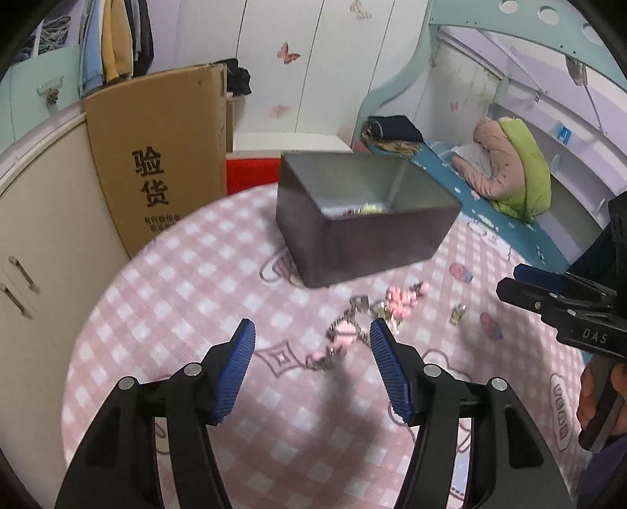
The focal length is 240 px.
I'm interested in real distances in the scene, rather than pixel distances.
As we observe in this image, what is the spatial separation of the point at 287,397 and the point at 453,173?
159.2cm

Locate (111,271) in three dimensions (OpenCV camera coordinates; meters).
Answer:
(-0.779, 0.036, 0.689)

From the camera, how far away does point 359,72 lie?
1.097m

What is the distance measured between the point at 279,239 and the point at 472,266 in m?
0.216

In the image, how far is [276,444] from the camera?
10.6cm

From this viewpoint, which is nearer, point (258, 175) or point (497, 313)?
point (497, 313)

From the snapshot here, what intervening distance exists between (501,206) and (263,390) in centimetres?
152.3

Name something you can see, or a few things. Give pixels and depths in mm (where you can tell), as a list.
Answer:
- table (165,282): 164 mm
- pink checked cloth (176,298): 157 mm
- pink charm chain (345,333)
- plain brown cardboard box (157,149): 562 mm
- matt grey metal tin (365,235): 157 mm

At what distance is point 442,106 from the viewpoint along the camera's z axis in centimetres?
131.4

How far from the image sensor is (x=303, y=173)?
0.690 ft

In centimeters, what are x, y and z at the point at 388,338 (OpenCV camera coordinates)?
(3.1, 3.2, 9.6)

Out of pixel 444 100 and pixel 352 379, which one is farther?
pixel 444 100

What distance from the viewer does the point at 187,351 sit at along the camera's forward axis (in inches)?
5.26

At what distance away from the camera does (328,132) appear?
4.554 feet

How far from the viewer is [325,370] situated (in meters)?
0.142

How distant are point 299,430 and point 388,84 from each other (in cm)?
165.6

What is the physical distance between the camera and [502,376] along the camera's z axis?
0.484 ft

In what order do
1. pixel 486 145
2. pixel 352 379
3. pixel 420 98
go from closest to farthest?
pixel 352 379
pixel 486 145
pixel 420 98
